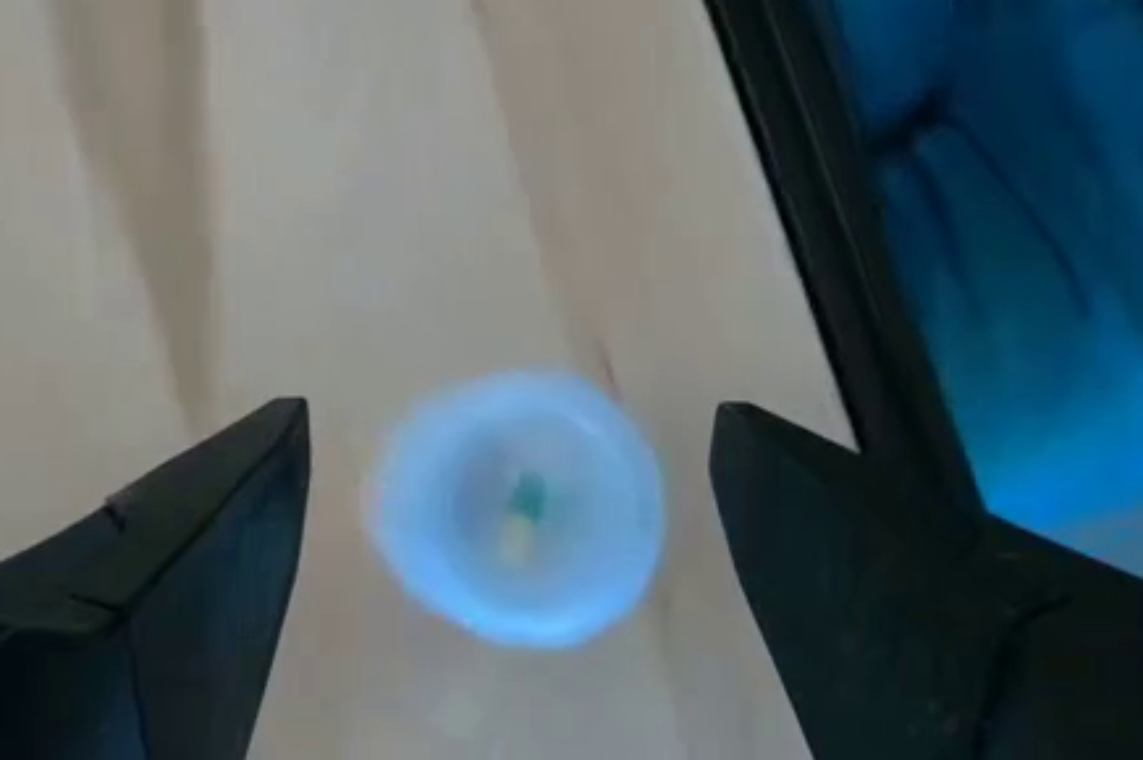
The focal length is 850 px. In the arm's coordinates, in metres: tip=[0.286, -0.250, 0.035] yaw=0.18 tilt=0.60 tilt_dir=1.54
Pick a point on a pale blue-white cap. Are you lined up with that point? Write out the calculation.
Pale blue-white cap: at (515, 512)
Going straight down, the gripper lands at: (465, 461)
Error right in the image ≈ 0.011 m
Error up in the image ≈ -0.009 m
Image right, in the arm's axes = (cos(yaw), sin(yaw)) = (cos(0.18), sin(0.18)) = (0.984, 0.179)
Image up, in the arm's axes = (-sin(yaw), cos(yaw)) = (-0.179, 0.984)
Move = error right × image right + error up × image up = 0.011 × (0.984, 0.179) + (-0.009) × (-0.179, 0.984) = (0.012, -0.007) m
New position = tip + move = (0.286, -0.250) + (0.012, -0.007) = (0.298, -0.257) m
Distance to move = √(0.012² + (-0.007)²) = 0.014 m
Lined up (within 0.02 m)? 0.014 < 0.02, so yes
